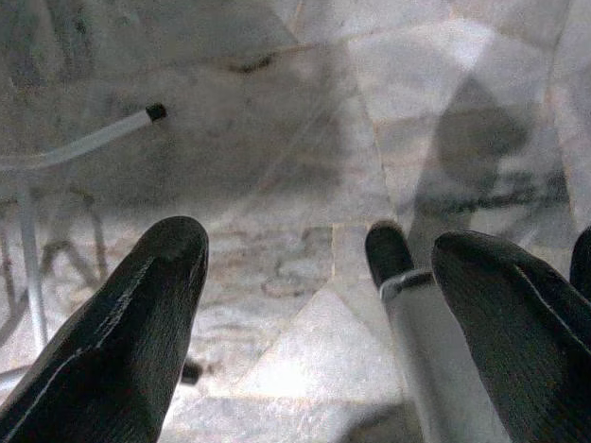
1. what is distance of point (79,21) to the camera
[inches]
28.3 in.
2. quick check: point (63,226) or point (527,45) closer to cam?
Point (527,45).
3. Estimate how far from the lens point (430,54) is. [inches]
24.1 in.
